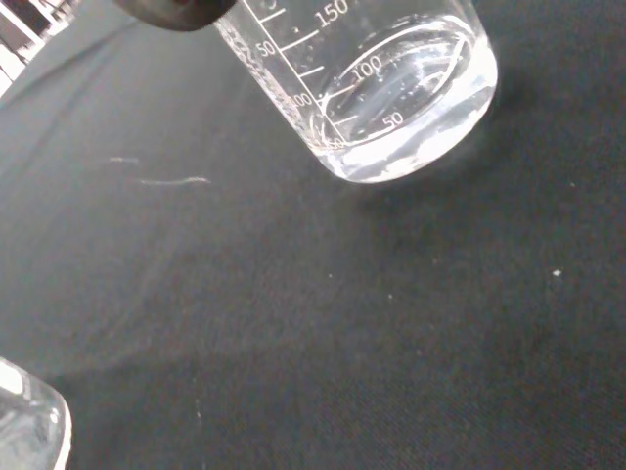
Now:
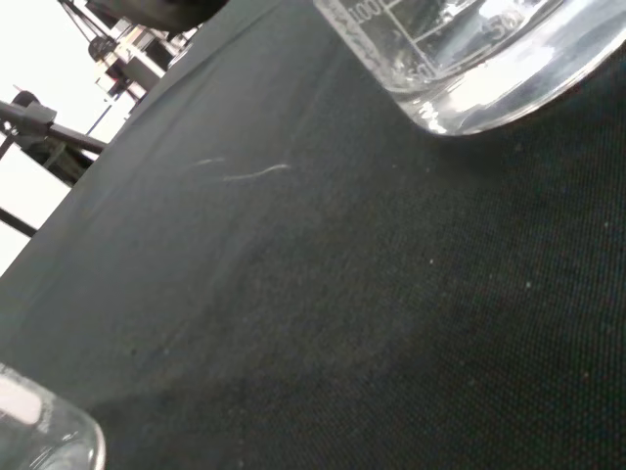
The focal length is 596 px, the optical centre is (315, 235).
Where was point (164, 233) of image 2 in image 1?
[85, 226]
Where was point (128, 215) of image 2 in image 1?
[35, 202]
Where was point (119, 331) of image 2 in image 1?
[55, 316]
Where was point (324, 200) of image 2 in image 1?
[244, 217]
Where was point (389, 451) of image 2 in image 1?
[306, 400]
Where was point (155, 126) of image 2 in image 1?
[45, 106]
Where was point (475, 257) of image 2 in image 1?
[359, 275]
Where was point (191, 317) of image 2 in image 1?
[131, 307]
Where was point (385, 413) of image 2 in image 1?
[302, 377]
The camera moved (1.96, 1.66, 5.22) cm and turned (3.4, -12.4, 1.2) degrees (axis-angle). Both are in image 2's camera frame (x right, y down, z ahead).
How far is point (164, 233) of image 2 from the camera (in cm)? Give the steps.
Same point in image 1: (85, 226)
Lens distortion: small
Corrected for the turn = (85, 226) rotated by (-3.4, 12.4, -1.2) degrees = (224, 264)
Parallax in x = 224 - 164 = 60 px
Pixels from centre = 224 - 315 = -91 px
Depth = (focal length * move right - pixels from centre * move ahead) / parallax = (596 * 1.96 - (-91) * 5.22) / 60 = (1168.16 - (-475.02)) / 60 = 1643.18 / 60 = 27.4 cm
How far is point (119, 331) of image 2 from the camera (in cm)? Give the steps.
Same point in image 1: (55, 316)
Lens distortion: small
Corrected for the turn = (55, 316) rotated by (-3.4, 12.4, -1.2) degrees = (198, 350)
Parallax in x = 198 - 119 = 79 px
Pixels from centre = 198 - 315 = -117 px
Depth = (focal length * move right - pixels from centre * move ahead) / parallax = (596 * 1.96 - (-117) * 5.22) / 79 = (1168.16 - (-610.74)) / 79 = 1778.9 / 79 = 22.5 cm
